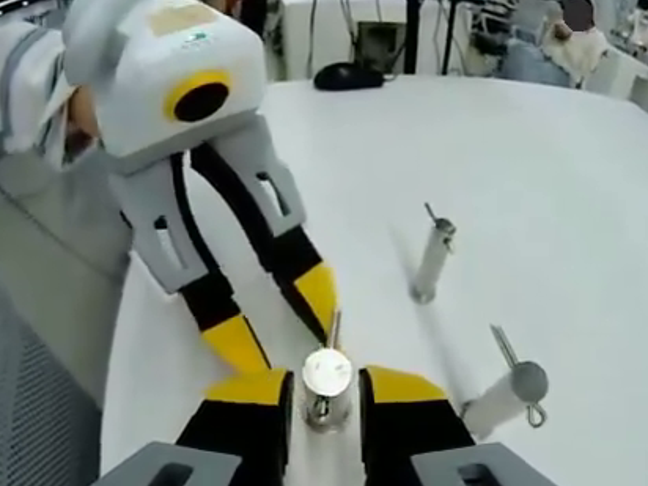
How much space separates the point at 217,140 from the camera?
0.497 feet

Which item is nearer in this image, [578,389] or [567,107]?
[578,389]

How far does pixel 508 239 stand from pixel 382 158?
15.3 cm

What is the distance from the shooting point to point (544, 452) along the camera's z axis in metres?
0.13

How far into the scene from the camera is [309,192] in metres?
0.30

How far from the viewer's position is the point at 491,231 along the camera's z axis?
0.848 ft

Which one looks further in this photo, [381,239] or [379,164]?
[379,164]

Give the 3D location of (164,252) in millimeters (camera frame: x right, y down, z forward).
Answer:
(-70, 5, 136)

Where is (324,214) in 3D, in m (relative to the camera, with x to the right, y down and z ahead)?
(0.001, -0.023, 0.276)

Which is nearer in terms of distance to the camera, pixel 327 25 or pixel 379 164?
pixel 379 164

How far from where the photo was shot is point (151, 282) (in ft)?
0.74

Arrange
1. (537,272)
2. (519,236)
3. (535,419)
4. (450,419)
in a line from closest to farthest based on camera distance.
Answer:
(450,419) → (535,419) → (537,272) → (519,236)

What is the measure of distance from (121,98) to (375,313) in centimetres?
18.3

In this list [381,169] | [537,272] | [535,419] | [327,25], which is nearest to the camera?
[535,419]

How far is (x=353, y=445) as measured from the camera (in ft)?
0.50

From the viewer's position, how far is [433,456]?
0.06 metres

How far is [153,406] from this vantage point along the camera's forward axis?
0.16m

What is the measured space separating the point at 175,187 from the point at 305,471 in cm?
15.4

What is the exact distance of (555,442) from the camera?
0.14 metres

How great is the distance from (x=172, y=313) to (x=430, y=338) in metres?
0.17

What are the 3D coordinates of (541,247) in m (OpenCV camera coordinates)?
(0.187, 0.006, 0.244)

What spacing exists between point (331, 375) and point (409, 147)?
29.6cm
